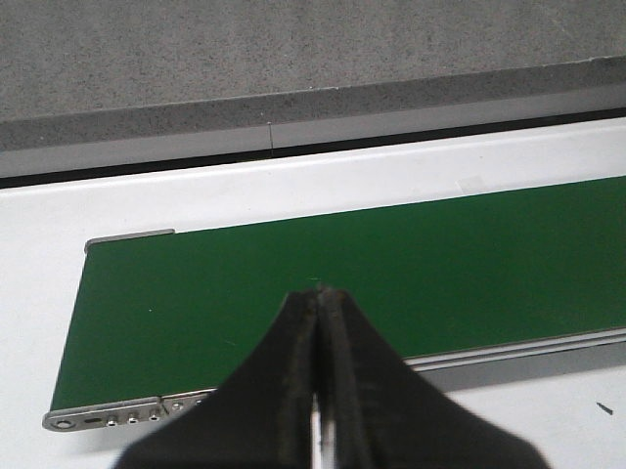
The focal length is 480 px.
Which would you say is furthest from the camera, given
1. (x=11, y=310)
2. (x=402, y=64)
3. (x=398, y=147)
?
(x=398, y=147)

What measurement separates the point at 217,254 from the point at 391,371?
0.354 metres

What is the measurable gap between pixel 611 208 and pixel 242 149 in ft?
1.309

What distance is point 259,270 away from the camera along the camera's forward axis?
403 millimetres

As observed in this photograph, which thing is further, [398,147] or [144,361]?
[398,147]

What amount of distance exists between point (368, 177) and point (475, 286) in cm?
22.5

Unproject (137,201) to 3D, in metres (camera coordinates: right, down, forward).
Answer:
(-0.204, -0.013, 0.557)

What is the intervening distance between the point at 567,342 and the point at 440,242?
11.9 centimetres

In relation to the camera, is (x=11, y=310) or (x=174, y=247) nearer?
(x=174, y=247)

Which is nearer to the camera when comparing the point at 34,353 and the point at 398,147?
the point at 34,353

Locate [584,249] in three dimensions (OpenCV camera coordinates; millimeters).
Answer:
(226, 31, 404)

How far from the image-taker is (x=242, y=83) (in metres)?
0.546

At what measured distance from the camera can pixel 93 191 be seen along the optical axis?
57.1 cm

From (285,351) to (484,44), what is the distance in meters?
0.592

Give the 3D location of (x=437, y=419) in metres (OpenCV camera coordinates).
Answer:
(0.016, 0.027, 0.063)

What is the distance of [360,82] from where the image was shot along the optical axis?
540 mm

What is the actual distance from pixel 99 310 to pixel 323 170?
301 mm

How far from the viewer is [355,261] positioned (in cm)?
40.5

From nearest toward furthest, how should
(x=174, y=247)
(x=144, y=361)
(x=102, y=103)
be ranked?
(x=144, y=361) → (x=174, y=247) → (x=102, y=103)

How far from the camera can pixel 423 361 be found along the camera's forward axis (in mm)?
348

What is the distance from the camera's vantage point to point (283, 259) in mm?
409

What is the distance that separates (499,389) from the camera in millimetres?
396

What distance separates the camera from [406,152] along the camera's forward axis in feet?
1.972
